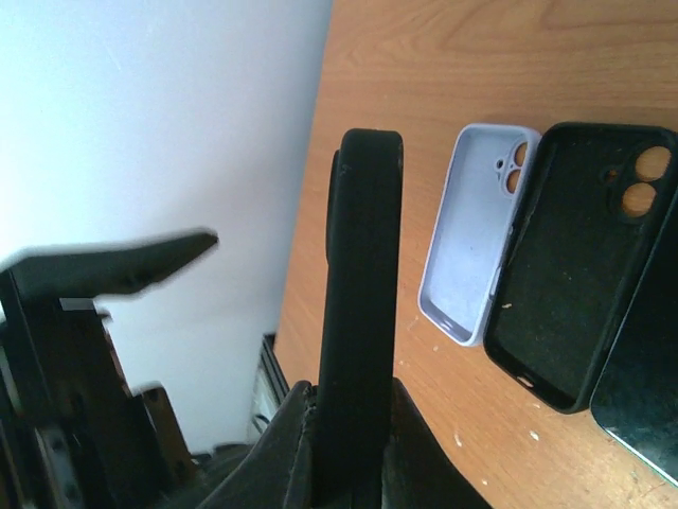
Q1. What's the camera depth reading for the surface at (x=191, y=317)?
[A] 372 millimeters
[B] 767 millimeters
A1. [B] 767 millimeters

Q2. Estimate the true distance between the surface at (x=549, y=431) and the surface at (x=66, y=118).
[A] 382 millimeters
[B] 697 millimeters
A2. [B] 697 millimeters

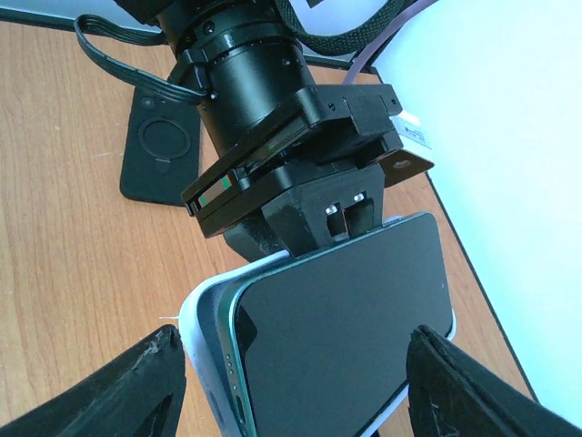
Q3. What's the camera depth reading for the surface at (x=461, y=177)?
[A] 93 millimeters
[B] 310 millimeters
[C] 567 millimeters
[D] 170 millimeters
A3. [C] 567 millimeters

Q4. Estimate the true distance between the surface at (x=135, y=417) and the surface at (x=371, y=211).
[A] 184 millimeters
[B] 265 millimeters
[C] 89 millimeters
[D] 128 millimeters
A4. [D] 128 millimeters

